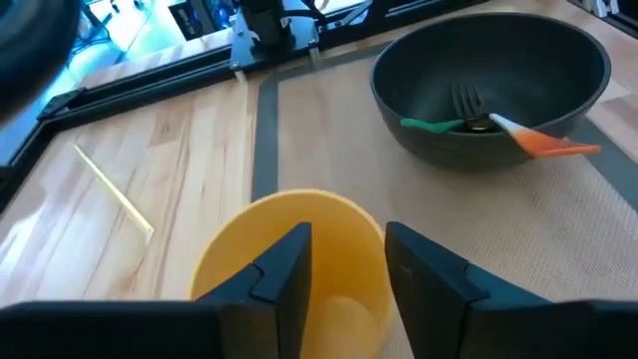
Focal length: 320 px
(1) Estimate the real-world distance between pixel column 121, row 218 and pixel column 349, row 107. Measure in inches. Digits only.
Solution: 10.5
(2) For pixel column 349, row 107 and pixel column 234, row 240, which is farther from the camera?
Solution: pixel column 349, row 107
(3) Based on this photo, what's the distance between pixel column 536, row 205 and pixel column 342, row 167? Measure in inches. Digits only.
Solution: 6.1
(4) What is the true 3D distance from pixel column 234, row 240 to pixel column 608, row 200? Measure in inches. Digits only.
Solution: 9.8
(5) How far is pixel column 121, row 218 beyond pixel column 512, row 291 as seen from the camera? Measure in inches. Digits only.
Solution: 10.6
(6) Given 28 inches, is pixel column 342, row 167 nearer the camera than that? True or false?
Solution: true
